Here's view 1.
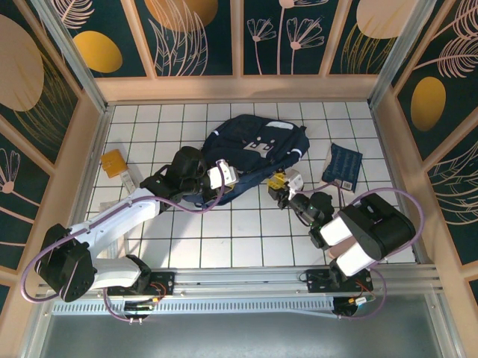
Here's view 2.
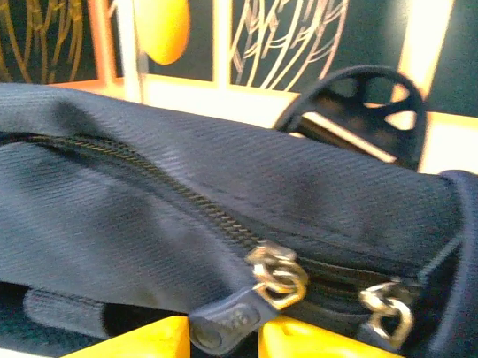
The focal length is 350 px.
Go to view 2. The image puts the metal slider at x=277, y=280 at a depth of 0.079 m.
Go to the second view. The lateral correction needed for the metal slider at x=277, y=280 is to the right.
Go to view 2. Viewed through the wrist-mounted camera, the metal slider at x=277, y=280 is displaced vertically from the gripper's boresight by 0.022 m up.
